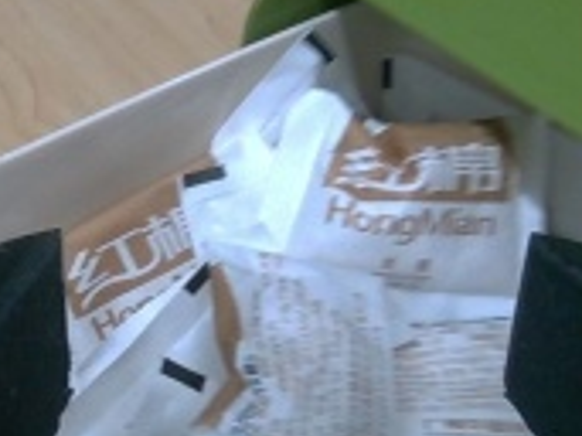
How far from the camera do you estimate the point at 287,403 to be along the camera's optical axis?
0.409ft

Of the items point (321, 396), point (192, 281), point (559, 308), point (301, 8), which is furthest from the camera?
point (301, 8)

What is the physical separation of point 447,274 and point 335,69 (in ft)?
0.180

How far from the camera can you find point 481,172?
0.161 metres

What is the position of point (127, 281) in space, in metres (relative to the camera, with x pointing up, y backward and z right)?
(-0.014, -0.158, -0.036)

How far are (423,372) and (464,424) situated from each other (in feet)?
0.048

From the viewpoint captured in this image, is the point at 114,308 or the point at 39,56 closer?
the point at 114,308

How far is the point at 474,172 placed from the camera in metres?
0.160

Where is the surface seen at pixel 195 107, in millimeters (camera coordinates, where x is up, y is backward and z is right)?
(25, -166, -22)

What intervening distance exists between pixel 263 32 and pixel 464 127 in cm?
5.1

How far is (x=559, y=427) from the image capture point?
92 millimetres

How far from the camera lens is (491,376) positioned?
14.6cm

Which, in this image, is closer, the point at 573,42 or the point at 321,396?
the point at 321,396

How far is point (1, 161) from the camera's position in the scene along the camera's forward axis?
0.472ft

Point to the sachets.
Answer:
[416,185]

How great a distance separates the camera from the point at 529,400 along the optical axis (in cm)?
10.0

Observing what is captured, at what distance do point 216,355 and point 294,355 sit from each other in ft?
0.052

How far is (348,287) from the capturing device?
0.140 metres
